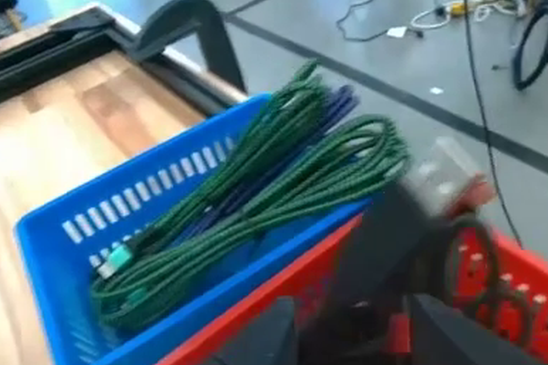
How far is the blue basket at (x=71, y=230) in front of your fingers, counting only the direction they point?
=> approx. 12.9 centimetres
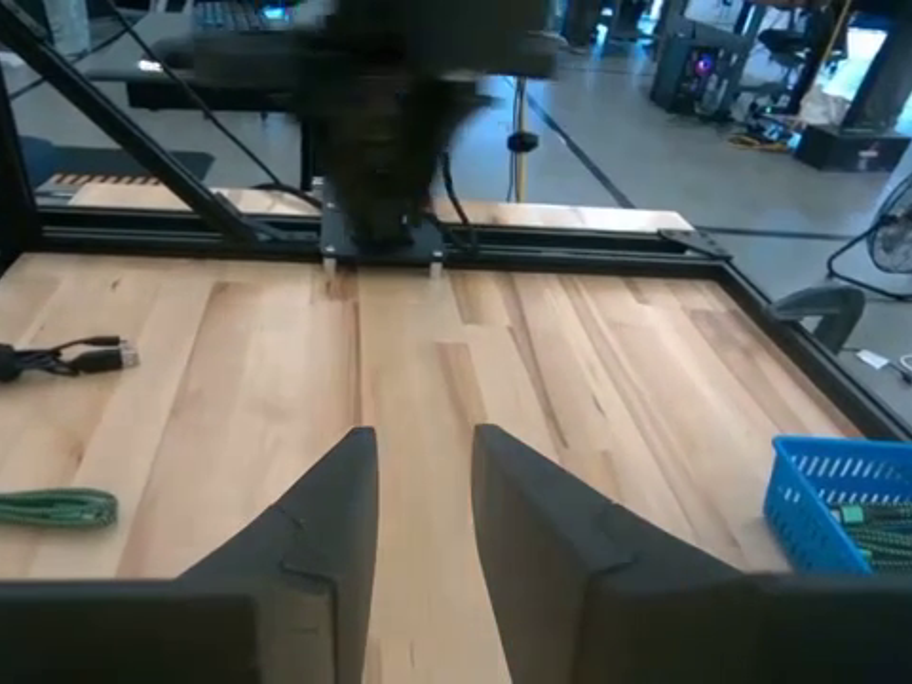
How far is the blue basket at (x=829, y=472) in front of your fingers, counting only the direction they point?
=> approx. 23.4 centimetres
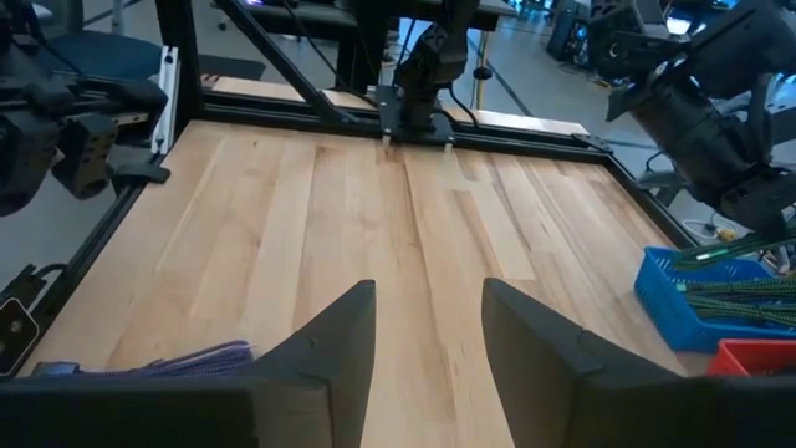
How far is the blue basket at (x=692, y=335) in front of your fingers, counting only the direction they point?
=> approx. 24.1 centimetres
